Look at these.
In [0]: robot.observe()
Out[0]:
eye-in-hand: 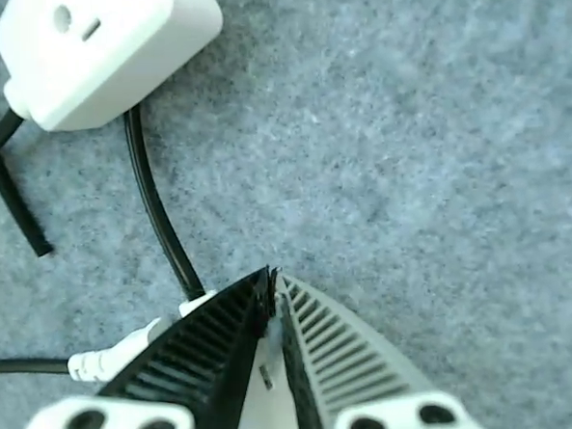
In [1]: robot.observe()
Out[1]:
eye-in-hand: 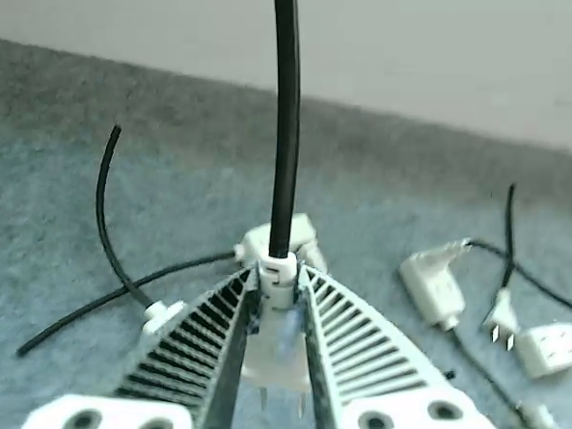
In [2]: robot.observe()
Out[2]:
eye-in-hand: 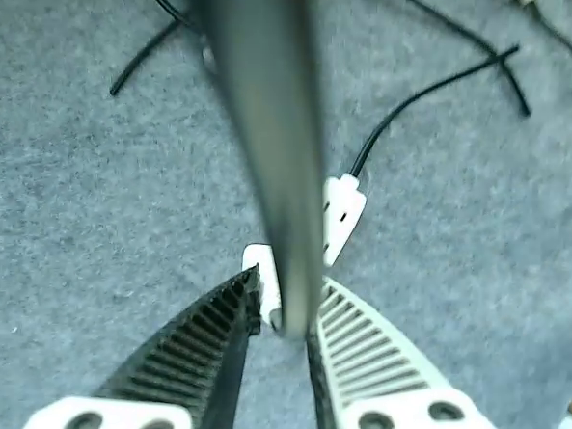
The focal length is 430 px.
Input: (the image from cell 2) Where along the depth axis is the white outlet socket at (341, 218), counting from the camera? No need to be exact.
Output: About 10 inches
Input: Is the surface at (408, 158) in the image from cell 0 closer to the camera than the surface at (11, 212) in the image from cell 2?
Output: Yes
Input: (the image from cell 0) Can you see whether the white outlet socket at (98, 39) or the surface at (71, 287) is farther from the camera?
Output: The surface at (71, 287)
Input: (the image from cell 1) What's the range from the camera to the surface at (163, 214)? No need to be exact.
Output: About 12 inches
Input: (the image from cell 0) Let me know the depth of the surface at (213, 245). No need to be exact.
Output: About 5 inches
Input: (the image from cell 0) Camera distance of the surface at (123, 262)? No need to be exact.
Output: About 5 inches
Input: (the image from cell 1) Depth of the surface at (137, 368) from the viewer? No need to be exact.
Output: About 3 inches
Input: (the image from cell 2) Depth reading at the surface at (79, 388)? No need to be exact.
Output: About 10 inches
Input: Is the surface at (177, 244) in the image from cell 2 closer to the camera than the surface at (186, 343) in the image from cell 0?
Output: No
